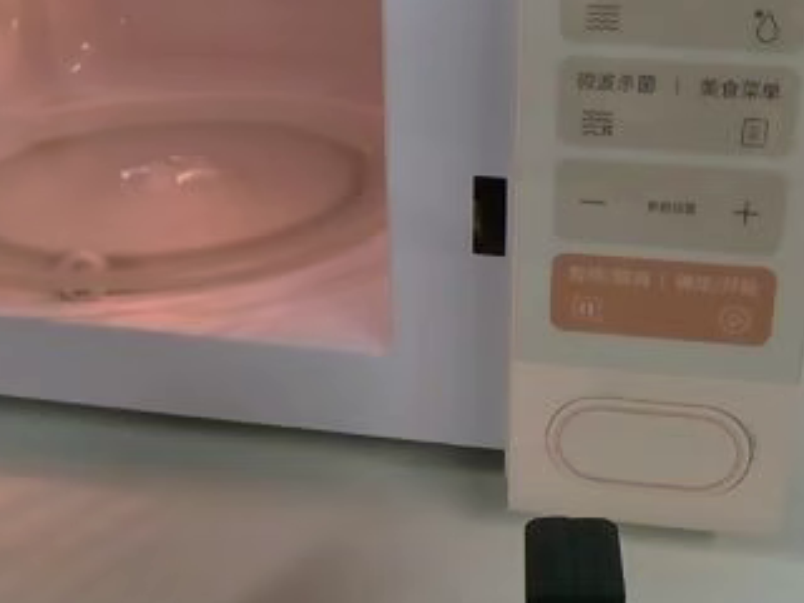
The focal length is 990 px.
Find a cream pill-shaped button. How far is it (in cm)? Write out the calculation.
Pixel: (654, 440)
Edges: (546, 435), (748, 453)
Span in pixels = sqrt((748 - 546)^2 + (453 - 435)^2) = 203 px
True span ≈ 5.8 cm
Depth = focal length * true span / span in pixels = 990 * 5.8 / 203 = 28.3 cm
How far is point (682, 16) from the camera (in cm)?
23.7
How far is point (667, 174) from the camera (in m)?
0.25
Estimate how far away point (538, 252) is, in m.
0.27
